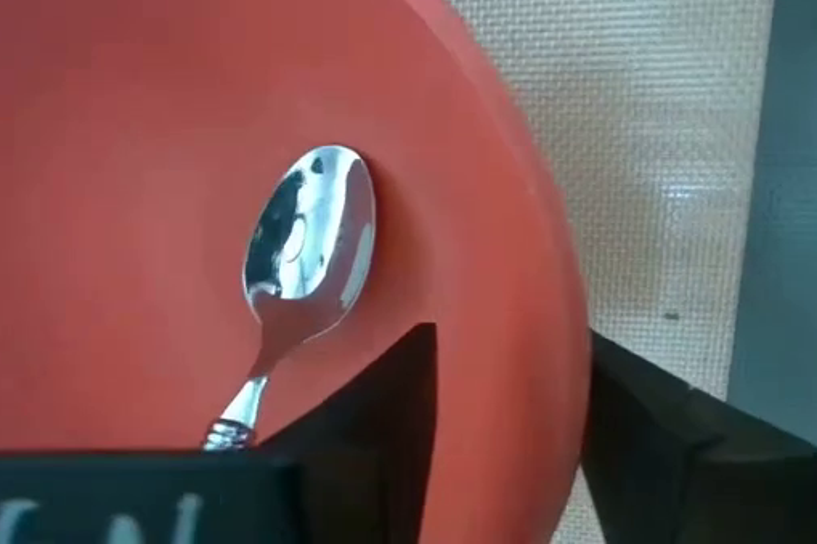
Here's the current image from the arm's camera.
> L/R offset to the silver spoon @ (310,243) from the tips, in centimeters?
Left: 4.6 cm.
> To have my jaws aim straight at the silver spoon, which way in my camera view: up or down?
Up.
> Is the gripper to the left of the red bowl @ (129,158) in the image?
Nope.
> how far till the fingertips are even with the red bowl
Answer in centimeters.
About 4.3 cm.
